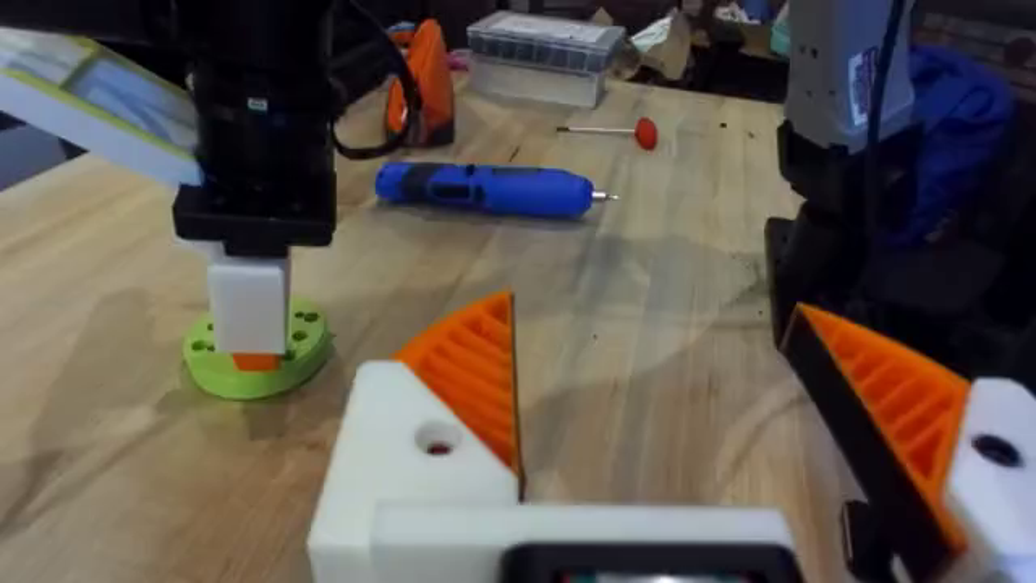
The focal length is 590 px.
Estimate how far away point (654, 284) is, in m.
0.492
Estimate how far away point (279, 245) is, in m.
0.266
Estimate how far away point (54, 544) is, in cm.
28.6
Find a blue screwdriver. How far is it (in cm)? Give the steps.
Position in the image: (547, 193)
Endpoints: (376, 179), (616, 198)
Span in the image = √((616 - 376)² + (198 - 179)²) = 241 px
True span ≈ 24.1 cm
Distance from the camera = focal length × true span / span in the image = 590 × 24.1 / 241 = 59.0 cm
